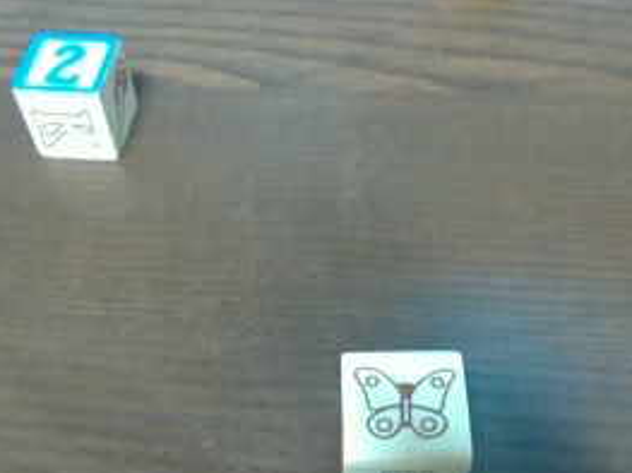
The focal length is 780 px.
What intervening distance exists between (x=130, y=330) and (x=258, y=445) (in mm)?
55

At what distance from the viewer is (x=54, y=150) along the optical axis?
0.905ft

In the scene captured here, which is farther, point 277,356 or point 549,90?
point 549,90

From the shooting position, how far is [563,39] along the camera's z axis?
0.32 meters

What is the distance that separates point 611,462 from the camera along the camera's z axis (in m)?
0.20

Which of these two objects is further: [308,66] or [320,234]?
[308,66]

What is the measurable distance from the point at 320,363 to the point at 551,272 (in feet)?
0.26

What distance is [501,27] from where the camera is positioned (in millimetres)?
323

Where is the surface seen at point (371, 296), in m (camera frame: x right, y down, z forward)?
(0.017, 0.019, 0.240)

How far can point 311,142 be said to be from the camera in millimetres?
283

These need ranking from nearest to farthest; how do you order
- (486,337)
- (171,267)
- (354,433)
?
(354,433) → (486,337) → (171,267)

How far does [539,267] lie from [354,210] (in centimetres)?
6.3

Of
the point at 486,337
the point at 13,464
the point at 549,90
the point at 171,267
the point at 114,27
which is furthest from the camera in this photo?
the point at 114,27

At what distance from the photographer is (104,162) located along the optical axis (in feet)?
0.92

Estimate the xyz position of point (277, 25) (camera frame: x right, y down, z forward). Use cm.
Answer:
(-1.5, -8.5, 32.7)

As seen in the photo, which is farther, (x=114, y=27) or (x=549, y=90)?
(x=114, y=27)

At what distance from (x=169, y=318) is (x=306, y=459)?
0.06 metres

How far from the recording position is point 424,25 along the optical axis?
0.33m

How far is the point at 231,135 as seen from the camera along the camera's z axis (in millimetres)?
287

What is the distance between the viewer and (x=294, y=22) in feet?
1.08

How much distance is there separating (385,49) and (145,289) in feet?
0.46

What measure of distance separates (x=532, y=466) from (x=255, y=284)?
99 mm

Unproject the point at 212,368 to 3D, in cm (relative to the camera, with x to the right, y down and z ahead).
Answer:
(-3.0, 3.9, 22.6)
